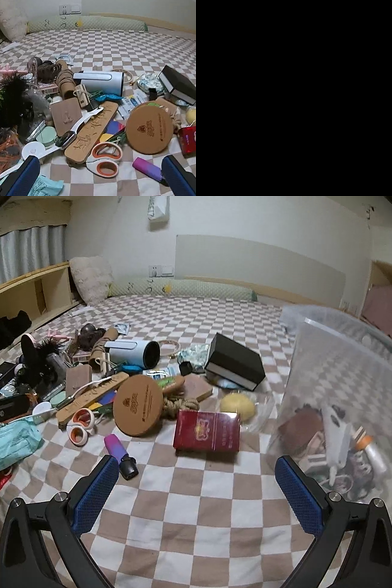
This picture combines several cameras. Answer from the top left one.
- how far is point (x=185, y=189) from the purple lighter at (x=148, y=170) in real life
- 17.7 cm
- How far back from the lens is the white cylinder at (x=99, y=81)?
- 37.8 cm
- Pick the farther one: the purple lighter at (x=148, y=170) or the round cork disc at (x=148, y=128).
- the round cork disc
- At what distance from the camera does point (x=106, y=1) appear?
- 95.6 cm
